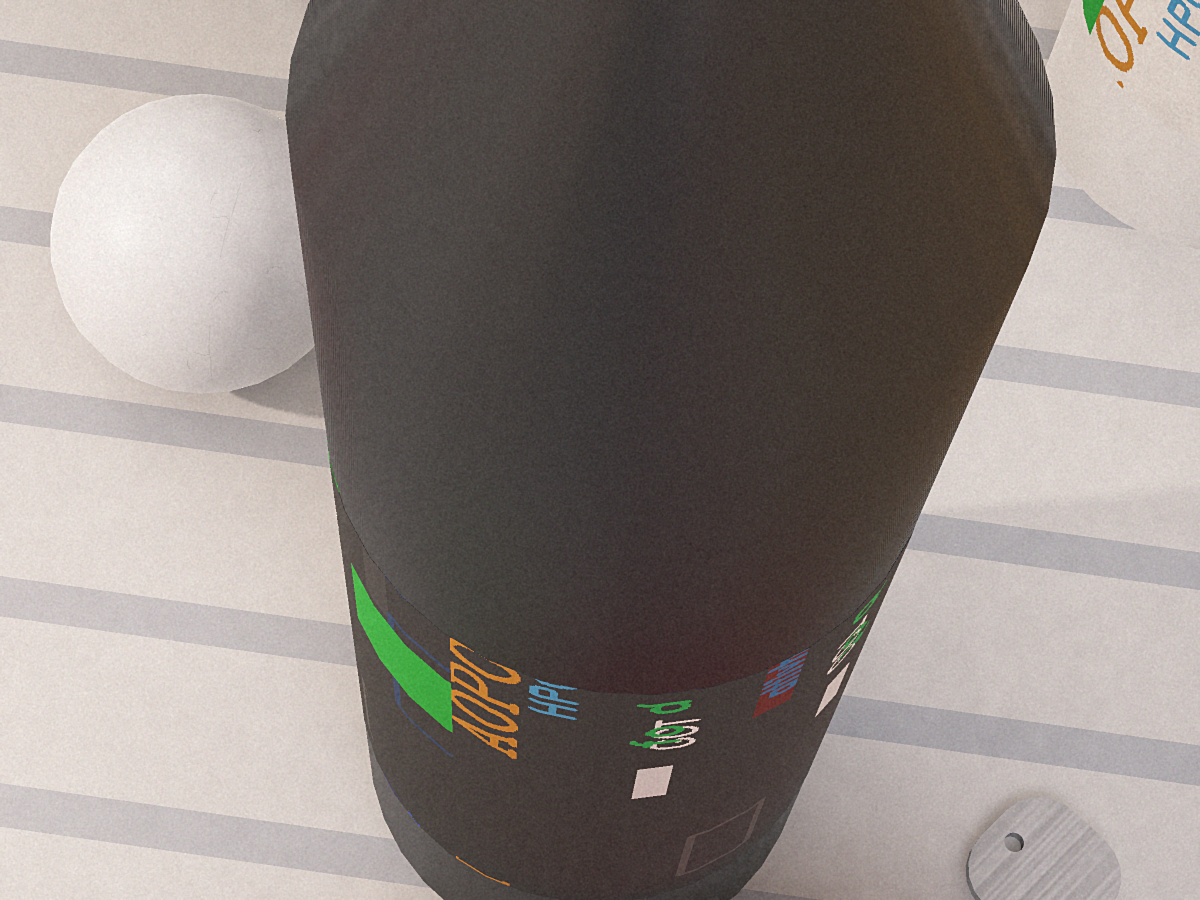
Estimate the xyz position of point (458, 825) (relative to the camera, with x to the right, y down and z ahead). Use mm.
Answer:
(-24, 65, 404)

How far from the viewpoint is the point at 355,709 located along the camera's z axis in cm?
47.7

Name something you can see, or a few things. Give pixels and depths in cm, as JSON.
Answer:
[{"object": "ball", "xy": [186, 245], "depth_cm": 45.5}]

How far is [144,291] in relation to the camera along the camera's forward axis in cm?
45.8

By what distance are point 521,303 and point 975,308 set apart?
0.05 m

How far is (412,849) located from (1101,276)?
8.07 inches

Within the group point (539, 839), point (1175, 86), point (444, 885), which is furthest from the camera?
point (1175, 86)

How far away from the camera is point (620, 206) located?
0.756 ft

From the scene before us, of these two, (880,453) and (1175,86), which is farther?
(1175,86)

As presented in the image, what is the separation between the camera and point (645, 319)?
0.24 m

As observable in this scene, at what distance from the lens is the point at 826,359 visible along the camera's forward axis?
244 mm

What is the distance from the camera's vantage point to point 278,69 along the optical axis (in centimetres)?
54.2

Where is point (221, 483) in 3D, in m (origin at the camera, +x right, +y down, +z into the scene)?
(-0.080, 0.007, 0.497)

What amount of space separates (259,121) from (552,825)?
0.17 meters

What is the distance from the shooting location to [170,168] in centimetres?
45.8

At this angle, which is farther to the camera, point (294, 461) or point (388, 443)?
point (294, 461)

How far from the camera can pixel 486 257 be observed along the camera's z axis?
9.43 inches

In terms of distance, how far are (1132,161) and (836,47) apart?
1.016ft
